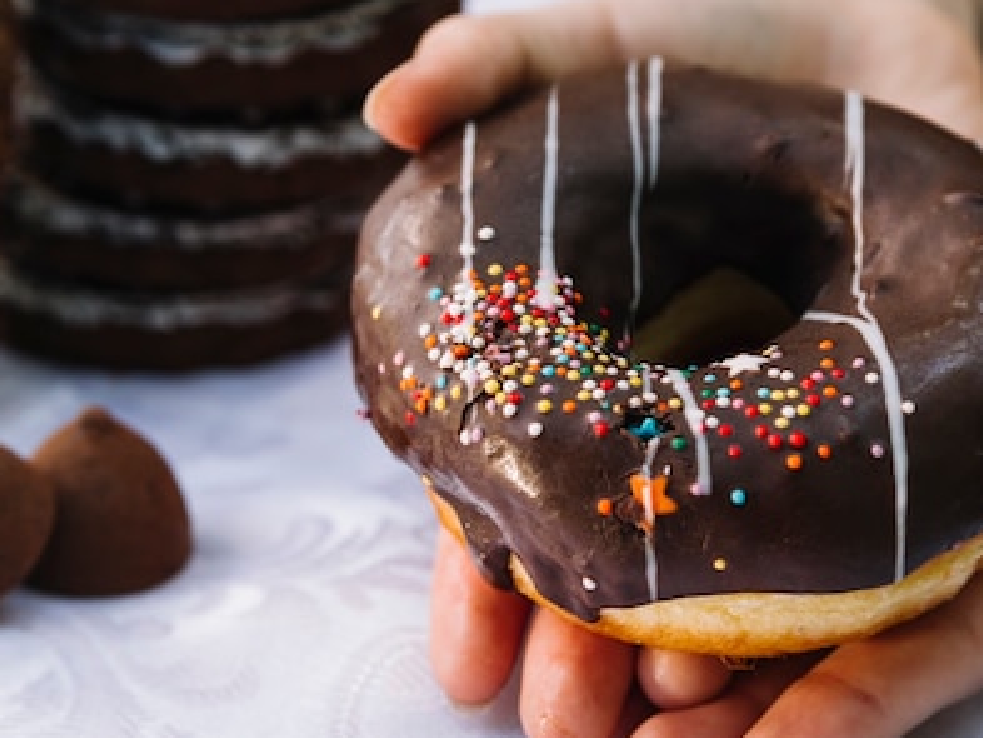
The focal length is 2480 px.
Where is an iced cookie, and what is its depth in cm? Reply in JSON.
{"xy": [198, 156], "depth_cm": 39.5}
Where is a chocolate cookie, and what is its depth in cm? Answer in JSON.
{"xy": [153, 318], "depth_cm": 41.2}
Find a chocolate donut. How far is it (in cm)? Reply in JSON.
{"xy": [699, 391], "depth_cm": 29.9}
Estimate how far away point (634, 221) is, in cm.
33.3
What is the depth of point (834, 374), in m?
0.30
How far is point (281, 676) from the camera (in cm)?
34.0
